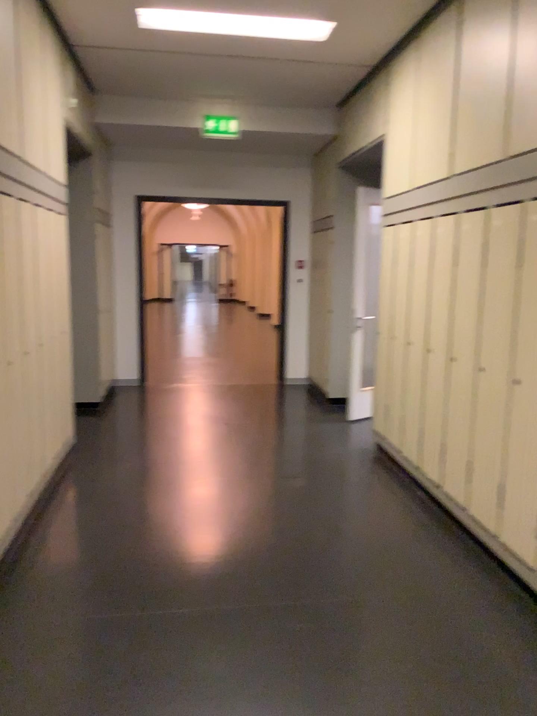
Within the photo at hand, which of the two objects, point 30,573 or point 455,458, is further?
point 455,458

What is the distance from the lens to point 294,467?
4312 mm

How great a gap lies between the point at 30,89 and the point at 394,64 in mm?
2583

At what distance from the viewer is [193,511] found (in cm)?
349

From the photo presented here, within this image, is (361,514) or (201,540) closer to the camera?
(201,540)

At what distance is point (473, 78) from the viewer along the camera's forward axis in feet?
10.1

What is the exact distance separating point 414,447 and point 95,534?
6.51ft

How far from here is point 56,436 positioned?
3617 mm

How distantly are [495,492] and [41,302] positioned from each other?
257 centimetres

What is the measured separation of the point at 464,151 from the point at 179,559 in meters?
2.56

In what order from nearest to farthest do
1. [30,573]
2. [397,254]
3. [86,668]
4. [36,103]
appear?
[86,668] → [30,573] → [36,103] → [397,254]

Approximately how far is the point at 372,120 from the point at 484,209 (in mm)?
1859

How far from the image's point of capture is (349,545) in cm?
312

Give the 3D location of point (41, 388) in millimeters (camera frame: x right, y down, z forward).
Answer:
(-1330, 228, 3488)

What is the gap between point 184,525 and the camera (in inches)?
130

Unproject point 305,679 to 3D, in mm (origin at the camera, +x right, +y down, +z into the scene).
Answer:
(133, 1171, 2100)

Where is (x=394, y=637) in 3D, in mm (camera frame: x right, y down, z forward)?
(504, 1142, 2346)

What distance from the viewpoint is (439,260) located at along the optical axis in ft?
11.4

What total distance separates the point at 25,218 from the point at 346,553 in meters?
2.45

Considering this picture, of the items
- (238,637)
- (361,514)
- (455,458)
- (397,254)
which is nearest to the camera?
(238,637)

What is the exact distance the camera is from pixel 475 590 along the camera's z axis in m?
2.70

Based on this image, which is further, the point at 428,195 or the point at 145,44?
the point at 145,44

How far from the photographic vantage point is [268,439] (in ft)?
16.4
